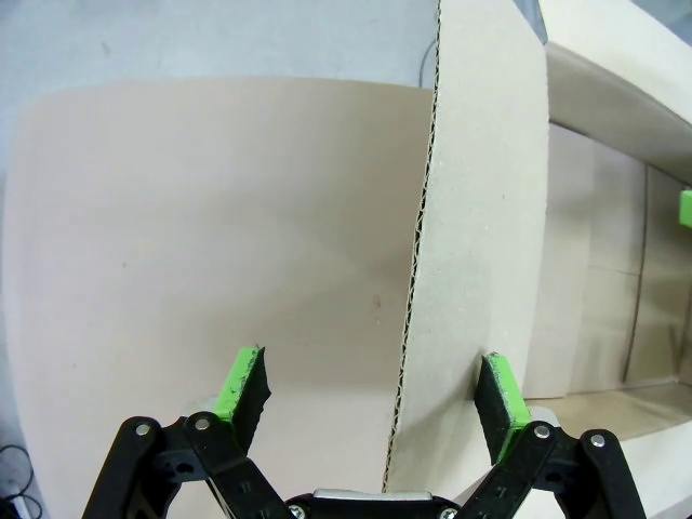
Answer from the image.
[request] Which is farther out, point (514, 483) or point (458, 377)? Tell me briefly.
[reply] Farther: point (458, 377)
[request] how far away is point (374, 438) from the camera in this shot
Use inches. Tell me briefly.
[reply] It's roughly 11.7 inches from the lens.
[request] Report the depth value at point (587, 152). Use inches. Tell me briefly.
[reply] Depth: 12.6 inches.
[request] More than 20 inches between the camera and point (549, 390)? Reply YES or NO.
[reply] NO
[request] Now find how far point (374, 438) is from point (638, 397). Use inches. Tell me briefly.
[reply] About 10.9 inches apart.
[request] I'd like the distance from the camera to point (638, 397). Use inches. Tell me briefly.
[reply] About 12.0 inches from the camera.
